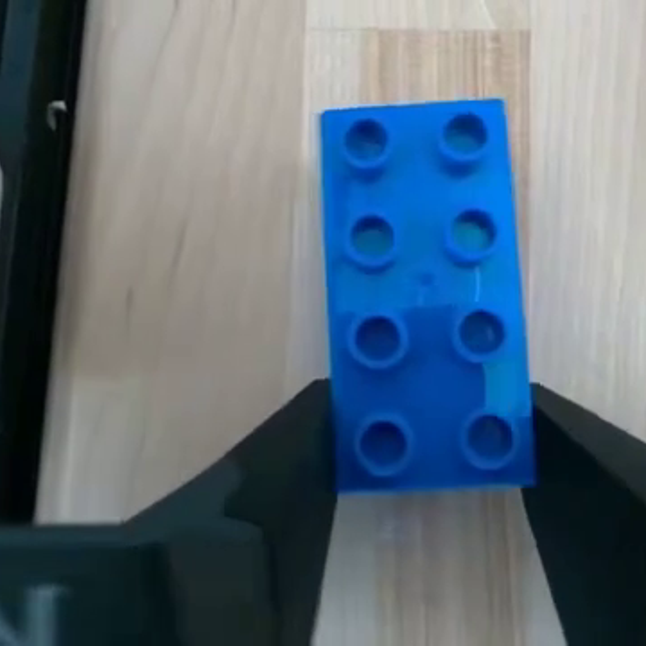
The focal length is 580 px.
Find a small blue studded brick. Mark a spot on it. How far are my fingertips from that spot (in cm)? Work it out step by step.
Where the fingertips would meet: pixel (422, 417), depth ≈ 10.9 cm
Small blue studded brick: pixel (422, 259), depth ≈ 9.4 cm
Ahead = object depth − fingertip depth = 9.4 − 10.9 = -1.5 cm
Right of the fingertips ≈ -0.1 cm
Down from the fingertips ≈ -2.8 cm
Distance = √(ahead² + right² + down²) = √((-1.5)² + (-0.1)² + (-2.8)²) = 3.2 cm
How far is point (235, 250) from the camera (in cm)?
11.4
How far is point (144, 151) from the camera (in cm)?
11.8
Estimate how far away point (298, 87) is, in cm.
11.8
